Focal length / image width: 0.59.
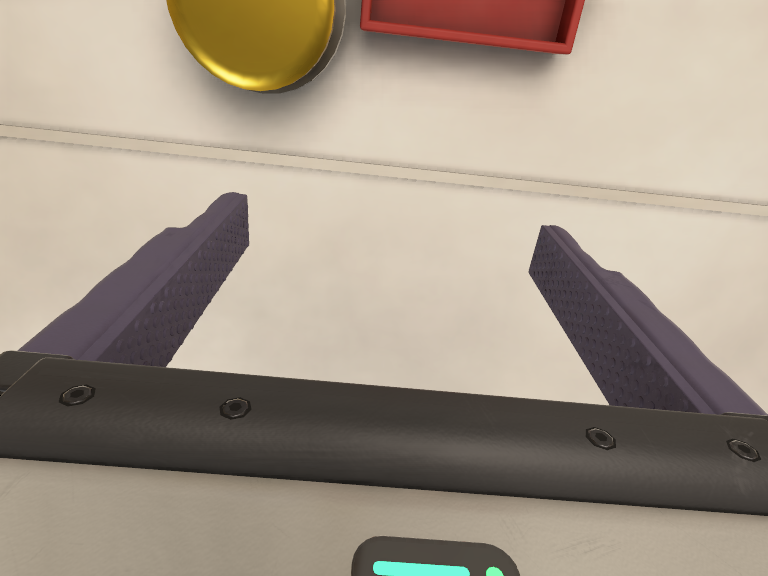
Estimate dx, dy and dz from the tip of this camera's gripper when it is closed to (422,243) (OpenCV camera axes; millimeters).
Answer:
(28, -13, 178)

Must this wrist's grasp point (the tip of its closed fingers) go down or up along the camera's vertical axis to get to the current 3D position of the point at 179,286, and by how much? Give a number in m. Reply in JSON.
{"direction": "down", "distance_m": 0.024}

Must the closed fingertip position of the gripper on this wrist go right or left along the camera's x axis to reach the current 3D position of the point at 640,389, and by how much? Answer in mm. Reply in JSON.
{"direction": "right", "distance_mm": 64}

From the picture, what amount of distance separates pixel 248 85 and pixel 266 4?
0.148ft

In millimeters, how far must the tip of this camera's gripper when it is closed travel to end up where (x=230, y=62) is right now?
161

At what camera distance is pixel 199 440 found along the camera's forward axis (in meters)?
0.065

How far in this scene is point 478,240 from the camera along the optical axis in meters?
0.383

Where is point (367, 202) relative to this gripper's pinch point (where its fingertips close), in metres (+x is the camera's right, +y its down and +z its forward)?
(-0.017, -0.045, 0.162)

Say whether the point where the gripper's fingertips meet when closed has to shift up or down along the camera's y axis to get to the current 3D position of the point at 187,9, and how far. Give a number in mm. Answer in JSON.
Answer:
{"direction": "up", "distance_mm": 134}

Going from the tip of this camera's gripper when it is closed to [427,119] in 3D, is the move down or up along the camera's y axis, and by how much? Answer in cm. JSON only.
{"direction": "up", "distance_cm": 10.0}

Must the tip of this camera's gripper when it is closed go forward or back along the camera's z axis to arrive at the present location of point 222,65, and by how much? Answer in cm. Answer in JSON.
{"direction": "forward", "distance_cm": 6.8}

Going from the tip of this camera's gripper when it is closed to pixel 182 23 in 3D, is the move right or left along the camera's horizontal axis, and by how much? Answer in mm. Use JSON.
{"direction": "left", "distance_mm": 120}

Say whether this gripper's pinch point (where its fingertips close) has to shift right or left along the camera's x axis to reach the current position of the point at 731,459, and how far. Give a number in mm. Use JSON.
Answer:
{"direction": "right", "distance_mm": 51}

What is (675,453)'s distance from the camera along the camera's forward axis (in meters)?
0.073

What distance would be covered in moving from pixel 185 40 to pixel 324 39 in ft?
0.267

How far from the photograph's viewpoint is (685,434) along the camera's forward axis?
3.04 inches

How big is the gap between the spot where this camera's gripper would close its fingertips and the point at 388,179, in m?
0.165

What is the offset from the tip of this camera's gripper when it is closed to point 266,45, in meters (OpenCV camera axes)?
(-0.073, -0.118, 0.063)

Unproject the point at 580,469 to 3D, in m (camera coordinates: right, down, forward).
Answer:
(0.029, 0.027, 0.068)

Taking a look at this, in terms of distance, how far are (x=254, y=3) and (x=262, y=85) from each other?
4.3cm
